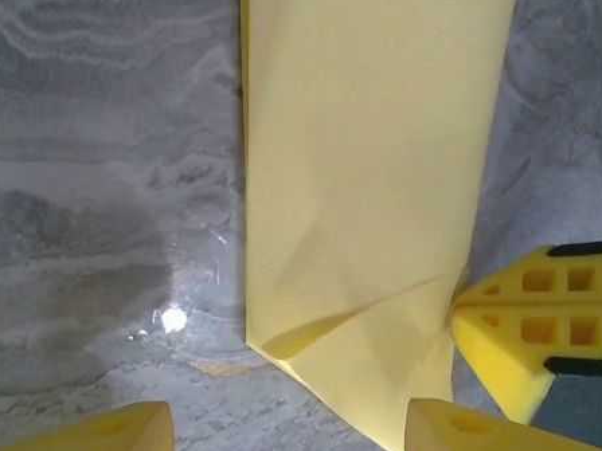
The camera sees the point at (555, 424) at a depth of 158 mm.
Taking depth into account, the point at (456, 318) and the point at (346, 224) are 69 mm apart.
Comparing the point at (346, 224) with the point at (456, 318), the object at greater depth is the point at (456, 318).
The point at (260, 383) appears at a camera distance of 122 mm.
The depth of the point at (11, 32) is 69 mm.
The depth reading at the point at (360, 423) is 153 mm.
